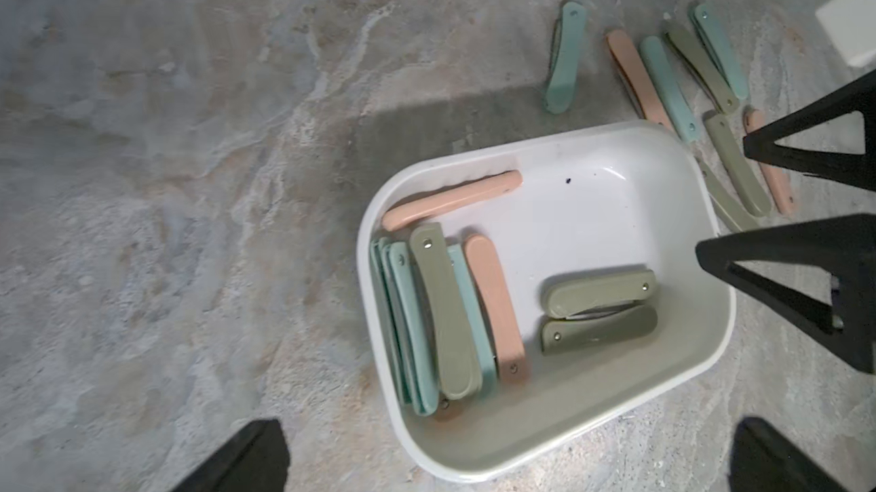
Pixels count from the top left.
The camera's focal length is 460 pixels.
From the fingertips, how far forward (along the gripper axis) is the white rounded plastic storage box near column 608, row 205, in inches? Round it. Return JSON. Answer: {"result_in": 10}
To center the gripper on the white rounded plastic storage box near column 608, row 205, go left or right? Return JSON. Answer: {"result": "right"}
